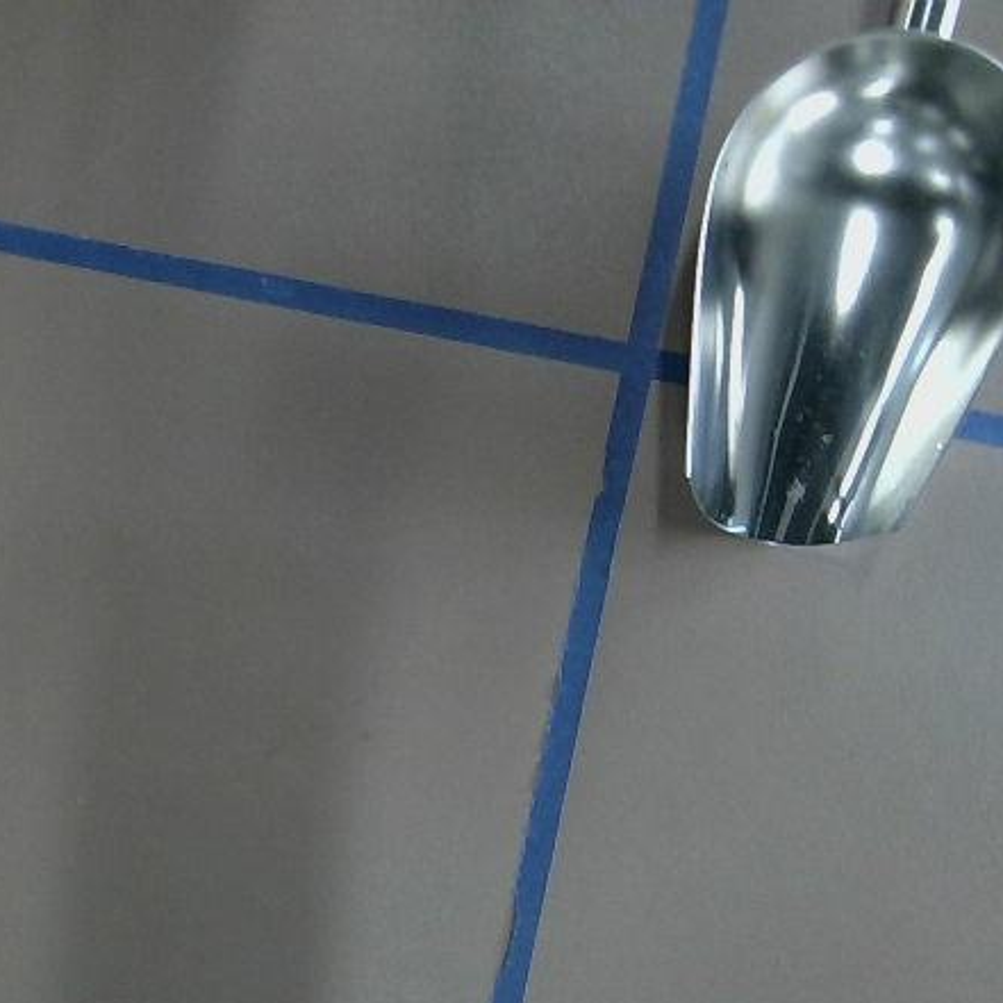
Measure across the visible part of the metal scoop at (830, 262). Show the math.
Actual size ≈ 9.4 cm
Edges: (708, 209), (1002, 337)
Size in the image = √((1002 − 708)² + (337 − 209)²) = 321 px
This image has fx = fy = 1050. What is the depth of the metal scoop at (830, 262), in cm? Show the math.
Depth = focal length × actual size / size in the image = 1050 × 9.4 / 321 = 30.7 cm
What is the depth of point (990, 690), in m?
0.340
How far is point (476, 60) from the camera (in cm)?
34.8
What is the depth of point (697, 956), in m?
0.343
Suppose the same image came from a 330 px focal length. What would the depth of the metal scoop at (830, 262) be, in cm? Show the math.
Depth = focal length × actual size / size in the image = 330 × 9.4 / 321 = 9.7 cm
